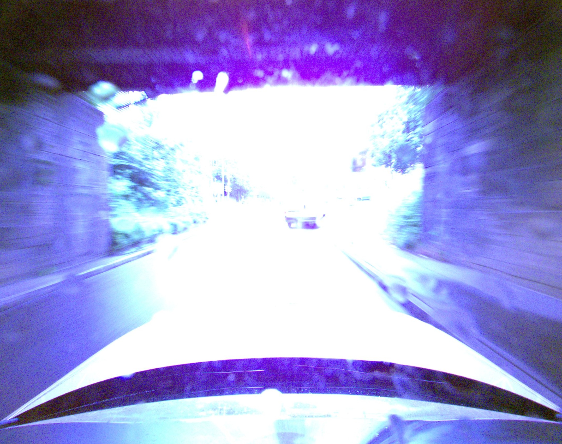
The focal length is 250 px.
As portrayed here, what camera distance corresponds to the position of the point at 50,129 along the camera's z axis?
17.2 ft

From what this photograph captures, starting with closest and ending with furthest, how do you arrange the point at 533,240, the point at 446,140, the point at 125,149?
the point at 533,240, the point at 446,140, the point at 125,149

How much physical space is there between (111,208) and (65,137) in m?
2.14

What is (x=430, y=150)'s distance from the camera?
6.57m

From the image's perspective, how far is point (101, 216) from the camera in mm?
6737

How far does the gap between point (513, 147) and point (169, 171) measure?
46.5 ft

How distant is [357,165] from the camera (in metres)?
8.57

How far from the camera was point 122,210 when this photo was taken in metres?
8.78

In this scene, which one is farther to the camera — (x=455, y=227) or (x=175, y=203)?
(x=175, y=203)

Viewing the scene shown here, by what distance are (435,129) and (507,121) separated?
2.13m

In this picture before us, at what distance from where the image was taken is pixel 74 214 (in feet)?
19.3

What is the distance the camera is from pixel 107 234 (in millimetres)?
6972

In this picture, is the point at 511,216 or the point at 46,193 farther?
the point at 46,193

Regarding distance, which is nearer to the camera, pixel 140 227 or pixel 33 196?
pixel 33 196

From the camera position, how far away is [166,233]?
33.3ft

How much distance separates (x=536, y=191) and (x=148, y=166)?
12198 mm

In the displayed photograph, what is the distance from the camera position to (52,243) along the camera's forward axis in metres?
5.32

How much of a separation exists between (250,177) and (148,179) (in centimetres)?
5985

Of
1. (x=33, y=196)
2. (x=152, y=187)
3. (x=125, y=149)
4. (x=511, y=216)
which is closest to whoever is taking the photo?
(x=511, y=216)

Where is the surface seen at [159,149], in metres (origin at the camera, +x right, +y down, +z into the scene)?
(-7.00, -4.14, 14.21)

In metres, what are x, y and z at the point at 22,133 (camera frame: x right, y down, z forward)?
(-4.94, -1.68, 4.66)

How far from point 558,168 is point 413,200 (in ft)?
15.9

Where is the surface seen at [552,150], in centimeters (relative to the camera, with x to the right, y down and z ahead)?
(383, -100, 355)
